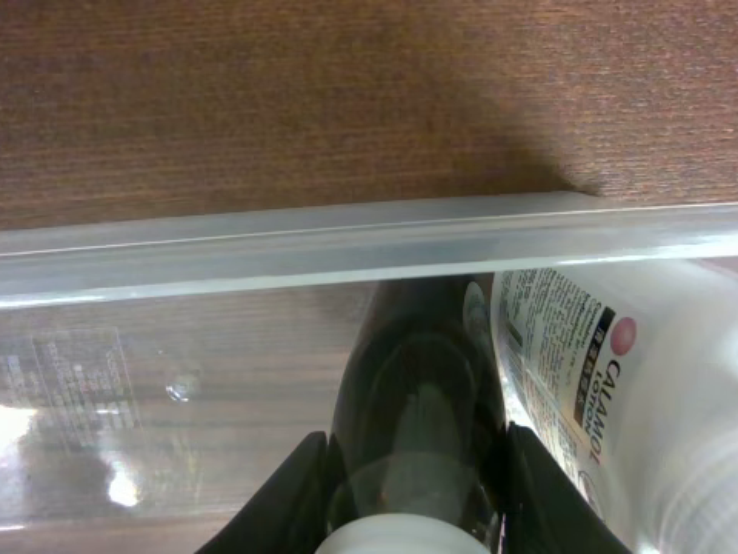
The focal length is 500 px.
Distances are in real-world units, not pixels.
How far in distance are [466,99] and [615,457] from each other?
0.364 ft

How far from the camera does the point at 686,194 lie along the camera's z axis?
157mm

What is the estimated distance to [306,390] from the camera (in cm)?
18.1

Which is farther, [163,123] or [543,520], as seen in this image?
[163,123]

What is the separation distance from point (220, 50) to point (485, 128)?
0.271ft

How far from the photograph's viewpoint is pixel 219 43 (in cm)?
14.9

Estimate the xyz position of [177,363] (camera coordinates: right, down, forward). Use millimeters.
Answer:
(-67, 31, 179)

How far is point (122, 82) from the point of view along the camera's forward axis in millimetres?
153

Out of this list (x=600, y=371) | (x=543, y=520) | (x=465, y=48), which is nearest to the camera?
(x=543, y=520)

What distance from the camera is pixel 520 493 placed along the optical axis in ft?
0.247

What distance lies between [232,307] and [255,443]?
55mm

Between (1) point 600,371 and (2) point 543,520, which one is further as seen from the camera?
(1) point 600,371

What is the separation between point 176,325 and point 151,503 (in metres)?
0.077

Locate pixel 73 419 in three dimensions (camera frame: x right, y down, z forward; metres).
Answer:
(-0.107, 0.052, 0.186)

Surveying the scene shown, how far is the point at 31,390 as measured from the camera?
18.3 cm

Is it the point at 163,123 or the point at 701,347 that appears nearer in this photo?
the point at 701,347

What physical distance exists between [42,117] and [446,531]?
164 mm

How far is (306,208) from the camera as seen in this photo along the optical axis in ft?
0.531

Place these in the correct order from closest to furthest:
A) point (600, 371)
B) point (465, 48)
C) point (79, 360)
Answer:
point (600, 371), point (465, 48), point (79, 360)

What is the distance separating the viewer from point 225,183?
16.0 centimetres

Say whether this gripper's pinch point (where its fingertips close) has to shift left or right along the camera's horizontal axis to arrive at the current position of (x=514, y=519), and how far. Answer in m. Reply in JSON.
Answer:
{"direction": "right", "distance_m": 0.018}

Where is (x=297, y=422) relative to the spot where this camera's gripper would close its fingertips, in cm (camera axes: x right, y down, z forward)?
(-3.1, 1.9, 9.0)

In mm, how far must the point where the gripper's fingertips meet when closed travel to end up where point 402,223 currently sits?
82

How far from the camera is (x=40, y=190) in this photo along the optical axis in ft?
0.533

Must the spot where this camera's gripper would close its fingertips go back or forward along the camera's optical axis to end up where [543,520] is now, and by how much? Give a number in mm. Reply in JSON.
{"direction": "back", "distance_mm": 31}

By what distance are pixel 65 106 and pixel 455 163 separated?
0.120 meters

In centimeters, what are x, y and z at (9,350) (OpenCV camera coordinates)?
(-12.4, 2.5, 17.9)
